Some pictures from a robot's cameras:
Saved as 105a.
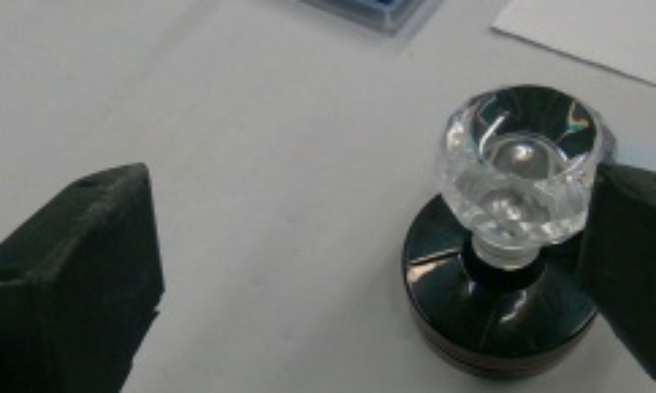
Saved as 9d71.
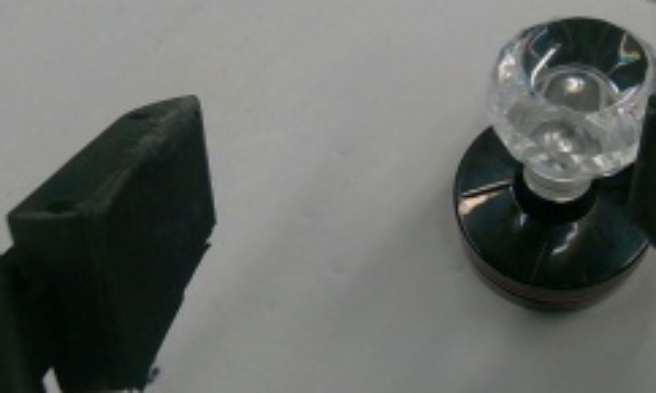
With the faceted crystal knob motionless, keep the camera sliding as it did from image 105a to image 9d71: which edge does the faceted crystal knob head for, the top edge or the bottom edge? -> the top edge
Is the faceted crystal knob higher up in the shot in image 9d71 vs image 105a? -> yes
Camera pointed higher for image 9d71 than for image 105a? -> no
